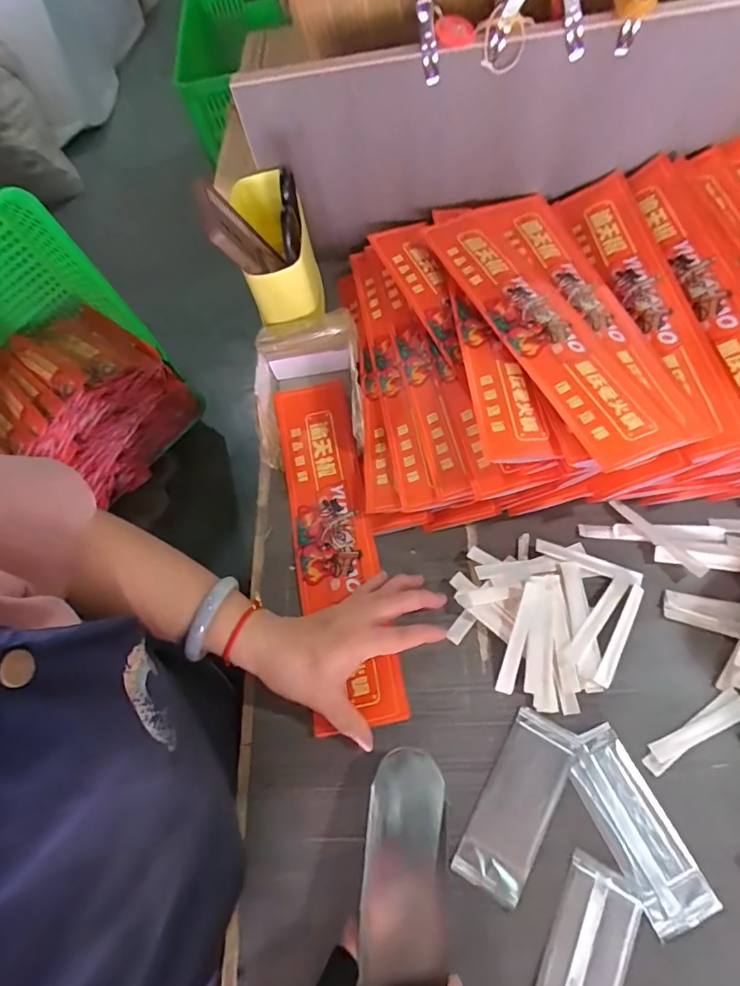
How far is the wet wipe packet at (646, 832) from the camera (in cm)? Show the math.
Edge pixels: (576, 736), (694, 928)
True size ≈ 16.2 cm
Size in the image = √((694 - 576)² + (928 - 736)²) = 225 px
Focal length ≈ 480 px
Distance from the camera = focal length · true size / size in the image = 480 · 16.2 / 225 = 34.6 cm
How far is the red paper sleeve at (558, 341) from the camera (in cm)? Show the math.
Edge pixels: (434, 223), (656, 455)
True size ≈ 29.2 cm
Size in the image = √((656 - 434)² + (455 - 223)²) = 321 px
Distance from the camera = focal length · true size / size in the image = 480 · 29.2 / 321 = 43.7 cm
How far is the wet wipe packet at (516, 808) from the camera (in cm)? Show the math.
Edge pixels: (555, 723), (481, 889)
True size ≈ 13.5 cm
Size in the image = √((555 - 481)² + (889 - 723)²) = 182 px
Distance from the camera = focal length · true size / size in the image = 480 · 13.5 / 182 = 35.6 cm
